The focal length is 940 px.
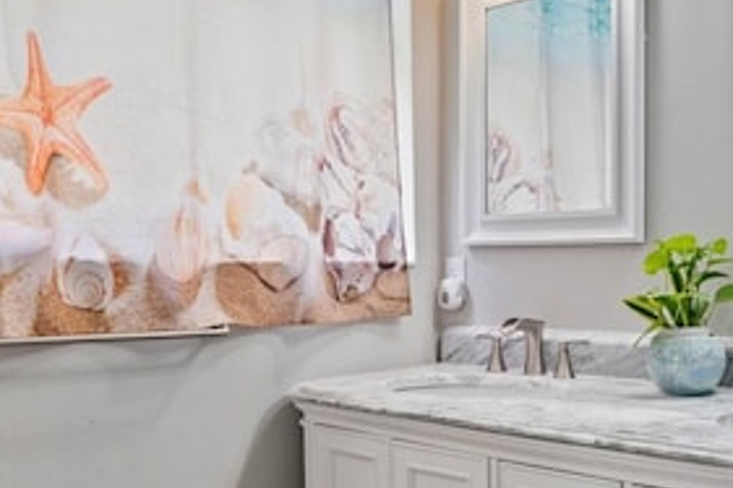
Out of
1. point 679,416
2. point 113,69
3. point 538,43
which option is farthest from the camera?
point 538,43

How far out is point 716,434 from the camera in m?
1.38

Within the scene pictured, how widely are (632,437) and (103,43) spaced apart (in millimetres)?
1190

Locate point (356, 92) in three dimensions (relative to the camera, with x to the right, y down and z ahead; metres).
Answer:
(-0.02, -0.35, 2.22)

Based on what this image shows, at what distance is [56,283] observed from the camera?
69.0 inches

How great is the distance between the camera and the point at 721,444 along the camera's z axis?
130cm

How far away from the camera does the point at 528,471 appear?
1.56 meters

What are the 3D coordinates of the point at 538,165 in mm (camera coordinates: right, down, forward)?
(417, -188, 2243)

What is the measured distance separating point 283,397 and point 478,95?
0.90m

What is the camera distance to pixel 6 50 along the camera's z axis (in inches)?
67.3

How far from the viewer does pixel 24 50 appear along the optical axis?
173cm

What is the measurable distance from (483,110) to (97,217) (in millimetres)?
1023

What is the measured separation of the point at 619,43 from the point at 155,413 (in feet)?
4.13

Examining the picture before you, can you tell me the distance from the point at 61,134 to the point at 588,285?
115 cm

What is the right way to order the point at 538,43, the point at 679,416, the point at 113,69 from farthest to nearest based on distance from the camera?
the point at 538,43
the point at 113,69
the point at 679,416

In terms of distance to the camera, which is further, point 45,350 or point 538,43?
point 538,43

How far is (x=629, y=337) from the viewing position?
2036 mm

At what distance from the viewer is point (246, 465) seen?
2056 millimetres

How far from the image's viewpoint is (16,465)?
1735 millimetres

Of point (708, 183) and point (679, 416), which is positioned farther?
point (708, 183)

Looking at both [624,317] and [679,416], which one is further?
[624,317]

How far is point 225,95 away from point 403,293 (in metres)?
0.64

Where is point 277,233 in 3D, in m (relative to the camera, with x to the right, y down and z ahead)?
(-0.18, -0.02, 2.06)
